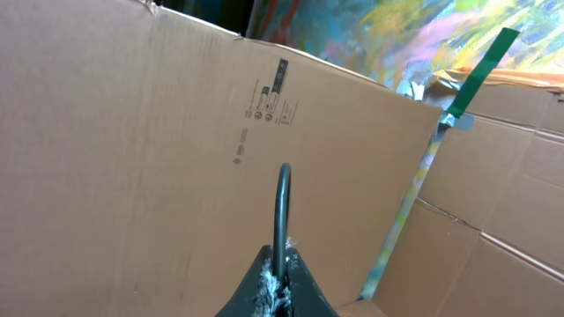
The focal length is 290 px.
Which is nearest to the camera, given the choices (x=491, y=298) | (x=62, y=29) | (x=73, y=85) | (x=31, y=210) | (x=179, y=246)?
(x=62, y=29)

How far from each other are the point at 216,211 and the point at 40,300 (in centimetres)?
32.2

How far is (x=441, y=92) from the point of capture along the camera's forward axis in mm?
951

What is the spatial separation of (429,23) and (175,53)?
951 mm

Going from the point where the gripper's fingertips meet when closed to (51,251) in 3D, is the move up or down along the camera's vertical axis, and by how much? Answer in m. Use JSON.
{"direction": "down", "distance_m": 0.116}

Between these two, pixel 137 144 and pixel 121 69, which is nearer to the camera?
pixel 121 69

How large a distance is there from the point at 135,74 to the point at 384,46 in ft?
3.383

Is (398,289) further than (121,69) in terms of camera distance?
Yes

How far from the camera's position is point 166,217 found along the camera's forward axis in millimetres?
542

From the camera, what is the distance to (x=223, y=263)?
0.660m

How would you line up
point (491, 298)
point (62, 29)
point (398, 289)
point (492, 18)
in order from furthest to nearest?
point (398, 289) → point (492, 18) → point (491, 298) → point (62, 29)

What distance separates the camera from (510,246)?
755 mm

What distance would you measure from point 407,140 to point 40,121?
85.1cm

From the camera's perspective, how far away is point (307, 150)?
0.662 m

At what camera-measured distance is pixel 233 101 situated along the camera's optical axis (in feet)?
1.718

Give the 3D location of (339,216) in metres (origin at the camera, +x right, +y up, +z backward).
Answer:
(0.163, -0.165, -0.823)

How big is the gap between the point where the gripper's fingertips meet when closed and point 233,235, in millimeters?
579

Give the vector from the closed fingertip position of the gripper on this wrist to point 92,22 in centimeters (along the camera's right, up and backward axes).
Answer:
(-25.0, 21.4, -28.0)

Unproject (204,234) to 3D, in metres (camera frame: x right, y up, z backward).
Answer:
(-0.164, -0.160, -0.603)

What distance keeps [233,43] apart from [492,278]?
0.896 metres

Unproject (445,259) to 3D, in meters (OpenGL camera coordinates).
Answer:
(0.509, -0.315, -0.889)

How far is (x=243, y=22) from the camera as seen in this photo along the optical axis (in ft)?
7.382

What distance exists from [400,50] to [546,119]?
54.1 centimetres

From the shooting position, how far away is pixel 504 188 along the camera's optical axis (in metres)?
0.780

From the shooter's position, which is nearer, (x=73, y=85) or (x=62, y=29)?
(x=62, y=29)

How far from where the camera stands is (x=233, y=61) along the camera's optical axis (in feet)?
1.621

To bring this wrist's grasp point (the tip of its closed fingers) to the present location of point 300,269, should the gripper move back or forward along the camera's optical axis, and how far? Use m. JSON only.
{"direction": "back", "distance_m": 0.020}
